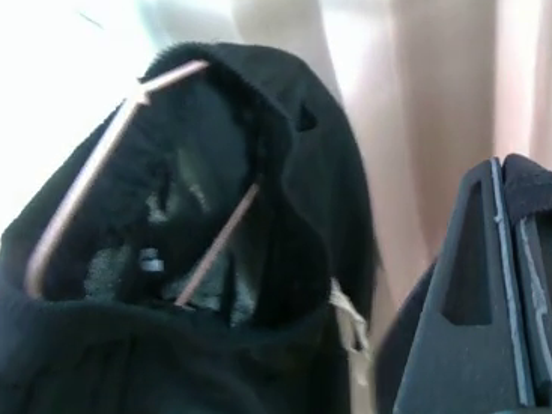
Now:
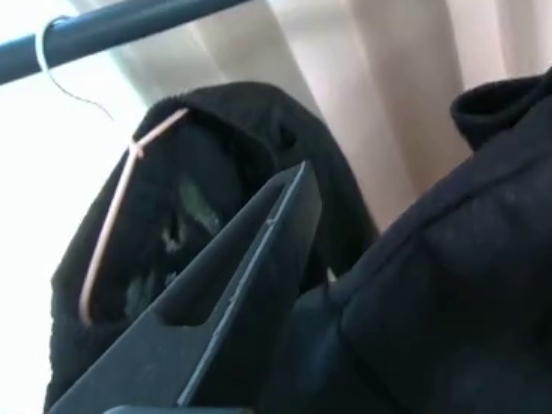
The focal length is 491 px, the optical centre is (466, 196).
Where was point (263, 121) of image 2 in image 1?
[287, 94]
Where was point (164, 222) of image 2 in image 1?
[154, 186]
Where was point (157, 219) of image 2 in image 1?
[146, 181]
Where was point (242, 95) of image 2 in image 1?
[269, 60]
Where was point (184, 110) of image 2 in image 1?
[201, 63]
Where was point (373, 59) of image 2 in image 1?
[406, 56]
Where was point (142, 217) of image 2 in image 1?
[129, 176]
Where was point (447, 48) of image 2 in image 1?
[484, 60]
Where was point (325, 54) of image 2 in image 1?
[357, 41]
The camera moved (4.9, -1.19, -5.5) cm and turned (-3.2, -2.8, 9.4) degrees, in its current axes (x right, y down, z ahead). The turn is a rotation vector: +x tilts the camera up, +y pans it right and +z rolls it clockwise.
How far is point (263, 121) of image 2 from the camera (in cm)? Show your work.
Same point in image 1: (287, 94)
Lens distortion: small
Corrected for the turn = (287, 94) rotated by (3.2, 2.8, -9.4) degrees = (295, 96)
Parallax in x = 295 − 263 = 32 px
Pixels from centre = 295 − 466 = -171 px
Depth = (focal length × move right − pixels from centre × move ahead) / parallax = (491 × 4.9 − (-171) × (-5.5)) / 32 = (2405.9 − 940.5) / 32 = 1465.4 / 32 = 45.8 cm
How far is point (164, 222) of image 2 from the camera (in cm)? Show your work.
Same point in image 1: (154, 186)
Lens distortion: small
Corrected for the turn = (154, 186) rotated by (3.2, 2.8, -9.4) degrees = (187, 207)
Parallax in x = 187 − 164 = 23 px
Pixels from centre = 187 − 466 = -279 px
Depth = (focal length × move right − pixels from centre × move ahead) / parallax = (491 × 4.9 − (-279) × (-5.5)) / 23 = (2405.9 − 1534.5) / 23 = 871.4 / 23 = 37.9 cm
